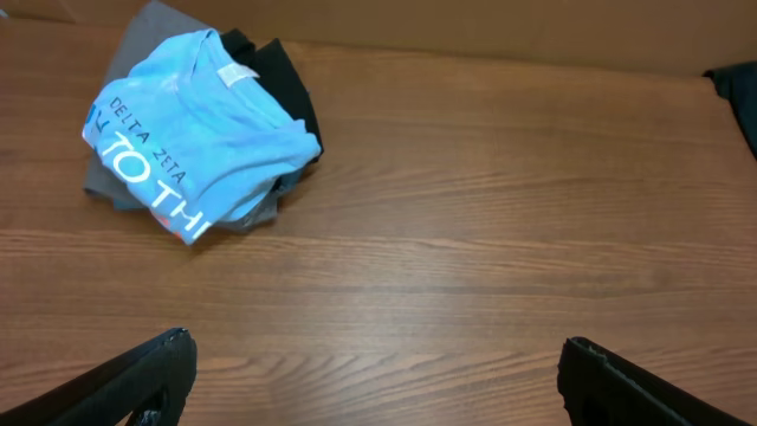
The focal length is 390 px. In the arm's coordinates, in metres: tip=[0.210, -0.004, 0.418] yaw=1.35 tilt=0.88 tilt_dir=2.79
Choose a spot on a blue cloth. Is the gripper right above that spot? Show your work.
Blue cloth: at (191, 131)
Going straight down, the gripper lands at: (325, 377)
Gap right in the picture ≈ -0.176 m
Gap up in the picture ≈ 0.259 m
Picture right, in the arm's axes = (cos(yaw), sin(yaw)) = (cos(1.35), sin(1.35)) = (0.219, 0.976)
Picture up, in the arm's axes = (-sin(yaw), cos(yaw)) = (-0.976, 0.219)
Move = gap right × picture right + gap up × picture up = -0.176 × (0.219, 0.976) + 0.259 × (-0.976, 0.219) = (-0.291, -0.115) m
Goal = tip + move = (0.210, -0.004) + (-0.291, -0.115) = (-0.081, -0.119) m
Distance to move = √((-0.291)² + (-0.115)²) = 0.313 m
Lined up (within 0.02 m)? 0.313 ≥ 0.02, so no
